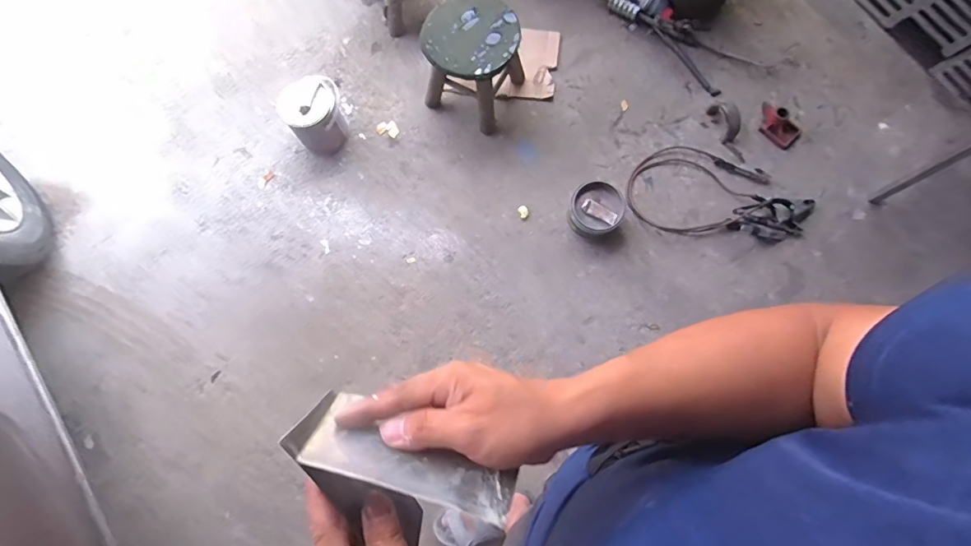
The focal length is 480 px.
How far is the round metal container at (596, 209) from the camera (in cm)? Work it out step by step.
Opposite edges: (568, 209), (625, 209)
True size ≈ 16.7 cm
Size in pixels = 625 − 568 = 57 px
Distance = focal length × true size ÷ size in pixels = 480 × 16.7 ÷ 57 = 140.6 cm
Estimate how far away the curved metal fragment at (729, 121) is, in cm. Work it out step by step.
Opposite edges: (714, 102), (733, 141)
True size ≈ 13.3 cm
Size in pixels = √((733 − 714)² + (141 − 102)²) = 43 px
Distance = focal length × true size ÷ size in pixels = 480 × 13.3 ÷ 43 = 148.5 cm
